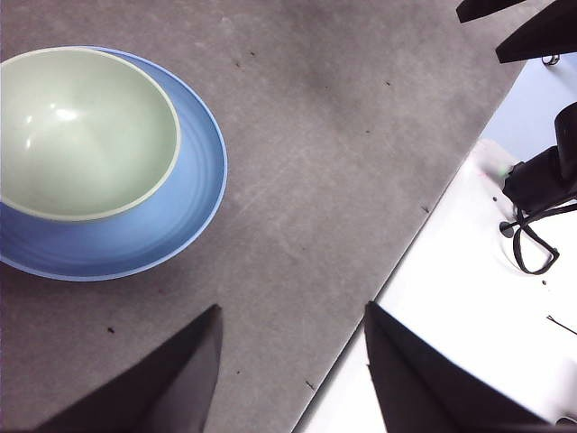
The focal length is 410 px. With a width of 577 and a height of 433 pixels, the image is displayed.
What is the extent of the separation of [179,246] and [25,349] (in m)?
0.122

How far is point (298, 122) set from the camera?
425 millimetres

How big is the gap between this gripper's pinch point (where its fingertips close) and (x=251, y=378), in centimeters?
22.2

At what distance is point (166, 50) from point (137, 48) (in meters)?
0.026

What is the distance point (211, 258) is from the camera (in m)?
0.344

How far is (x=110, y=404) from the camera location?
73 millimetres

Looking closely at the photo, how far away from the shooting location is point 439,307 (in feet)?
1.321

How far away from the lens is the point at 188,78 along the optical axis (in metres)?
0.395

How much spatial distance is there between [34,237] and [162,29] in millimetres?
244

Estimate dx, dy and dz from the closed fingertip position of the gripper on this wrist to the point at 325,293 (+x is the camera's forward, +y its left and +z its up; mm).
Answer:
(245, -27, -39)

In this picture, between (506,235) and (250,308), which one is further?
(506,235)

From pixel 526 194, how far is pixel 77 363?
468mm

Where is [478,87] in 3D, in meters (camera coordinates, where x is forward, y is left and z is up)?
(0.551, -0.245, 0.174)

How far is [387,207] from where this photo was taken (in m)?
0.426

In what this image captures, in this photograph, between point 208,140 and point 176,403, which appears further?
point 208,140

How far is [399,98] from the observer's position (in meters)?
0.491

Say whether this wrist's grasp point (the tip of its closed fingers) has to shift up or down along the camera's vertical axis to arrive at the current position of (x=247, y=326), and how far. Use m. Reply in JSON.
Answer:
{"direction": "down", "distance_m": 0.059}

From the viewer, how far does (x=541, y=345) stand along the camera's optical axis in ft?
1.407

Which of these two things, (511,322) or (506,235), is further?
(506,235)

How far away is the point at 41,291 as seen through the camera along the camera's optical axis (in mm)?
292

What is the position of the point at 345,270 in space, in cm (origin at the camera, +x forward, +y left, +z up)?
(38.3, -4.7, -5.0)

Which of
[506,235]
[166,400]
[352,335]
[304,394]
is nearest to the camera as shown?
[166,400]

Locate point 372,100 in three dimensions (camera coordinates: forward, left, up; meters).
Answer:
(0.474, -0.090, 0.135)

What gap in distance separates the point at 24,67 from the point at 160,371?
10.35 inches

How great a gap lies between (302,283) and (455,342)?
0.163 m

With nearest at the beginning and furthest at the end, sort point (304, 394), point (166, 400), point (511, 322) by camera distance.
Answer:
point (166, 400)
point (304, 394)
point (511, 322)

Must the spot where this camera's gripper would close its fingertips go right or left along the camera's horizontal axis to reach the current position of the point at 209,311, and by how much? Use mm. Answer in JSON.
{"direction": "left", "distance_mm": 25}
